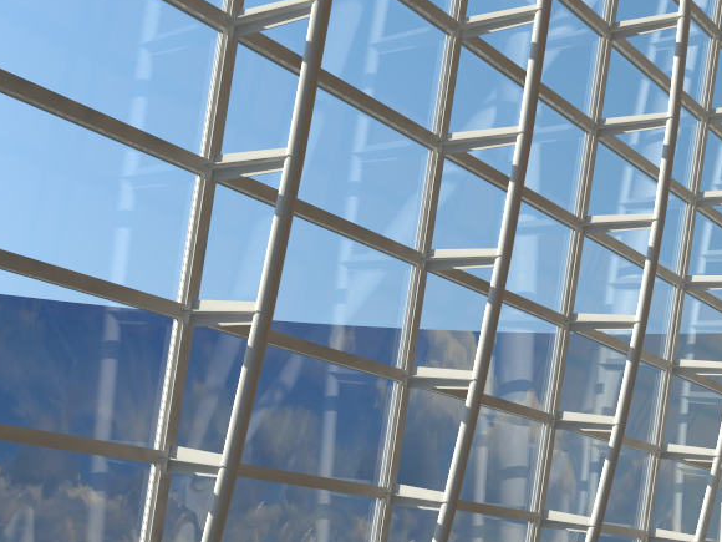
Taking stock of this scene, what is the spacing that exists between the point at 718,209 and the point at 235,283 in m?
9.07

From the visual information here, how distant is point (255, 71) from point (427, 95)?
2.21 meters

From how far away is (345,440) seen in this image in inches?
385

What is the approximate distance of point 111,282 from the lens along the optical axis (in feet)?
26.1

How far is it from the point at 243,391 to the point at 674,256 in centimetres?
854

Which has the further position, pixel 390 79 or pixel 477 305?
pixel 477 305

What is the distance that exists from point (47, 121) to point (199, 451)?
98.0 inches

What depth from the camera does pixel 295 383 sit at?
9.33 metres

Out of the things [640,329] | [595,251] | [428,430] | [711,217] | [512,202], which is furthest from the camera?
[711,217]

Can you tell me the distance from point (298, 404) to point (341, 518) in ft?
3.96

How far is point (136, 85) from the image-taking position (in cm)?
820

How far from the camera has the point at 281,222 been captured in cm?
789

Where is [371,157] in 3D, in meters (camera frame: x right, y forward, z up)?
(0.09, 10.13, 0.99)

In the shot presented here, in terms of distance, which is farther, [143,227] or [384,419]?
[384,419]

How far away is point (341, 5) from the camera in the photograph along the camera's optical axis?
32.4ft

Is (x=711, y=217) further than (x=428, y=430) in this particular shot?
Yes

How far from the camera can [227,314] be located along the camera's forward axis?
26.6 ft

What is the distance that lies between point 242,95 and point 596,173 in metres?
5.53

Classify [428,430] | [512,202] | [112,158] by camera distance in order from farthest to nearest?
[428,430] > [512,202] > [112,158]

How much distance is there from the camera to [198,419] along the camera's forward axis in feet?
27.9

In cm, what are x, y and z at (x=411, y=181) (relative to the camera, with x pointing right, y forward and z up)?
(47, 1055, 81)

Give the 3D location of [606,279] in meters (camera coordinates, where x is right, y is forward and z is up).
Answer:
(2.93, 13.31, -0.12)

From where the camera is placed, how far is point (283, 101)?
932 cm
